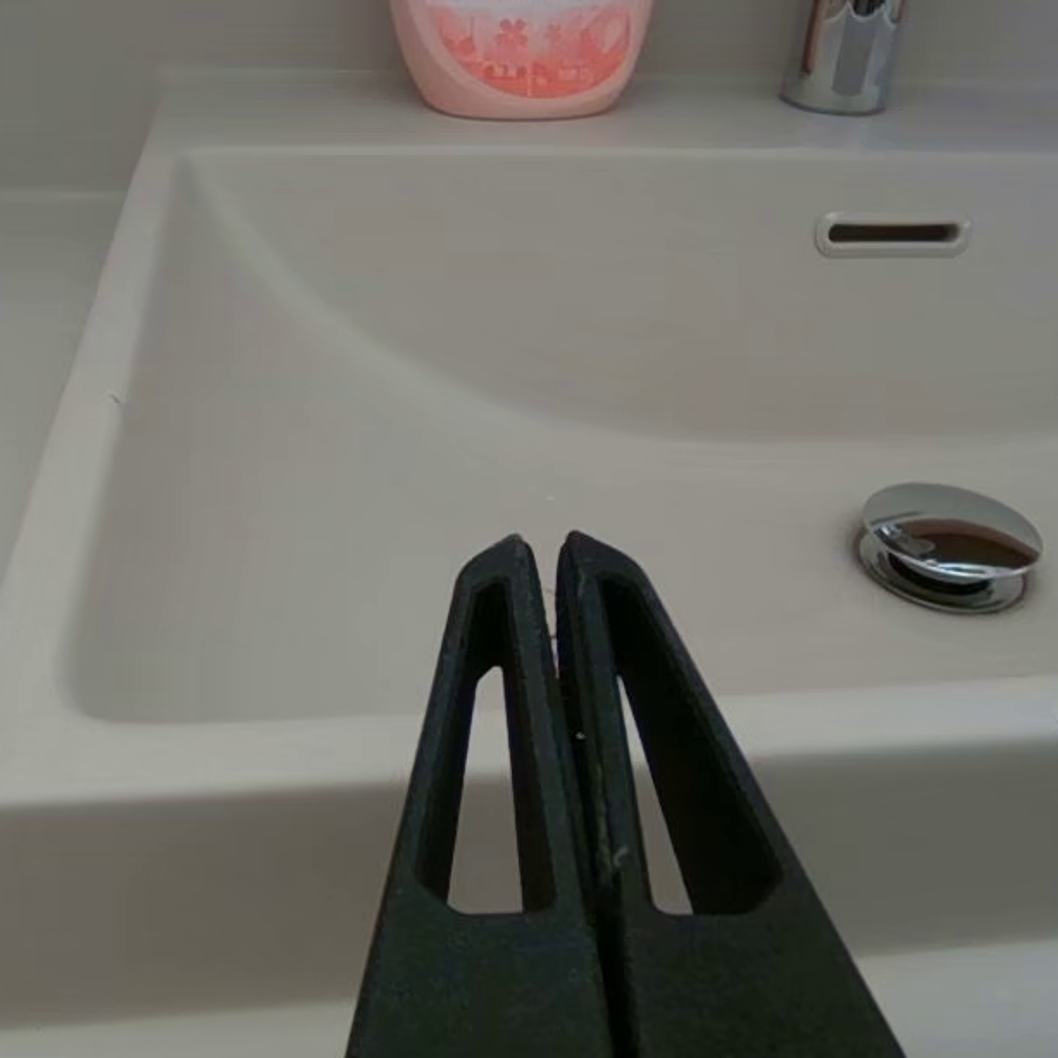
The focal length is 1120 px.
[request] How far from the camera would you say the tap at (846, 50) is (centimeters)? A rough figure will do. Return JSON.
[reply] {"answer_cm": 48}
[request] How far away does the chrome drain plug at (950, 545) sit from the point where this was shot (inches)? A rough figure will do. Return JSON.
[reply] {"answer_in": 16}
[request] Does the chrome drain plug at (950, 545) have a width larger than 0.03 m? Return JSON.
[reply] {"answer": true}
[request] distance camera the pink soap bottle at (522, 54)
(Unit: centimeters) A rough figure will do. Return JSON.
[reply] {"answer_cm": 45}
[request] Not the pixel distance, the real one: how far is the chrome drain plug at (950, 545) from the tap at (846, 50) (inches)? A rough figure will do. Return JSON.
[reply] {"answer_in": 9}
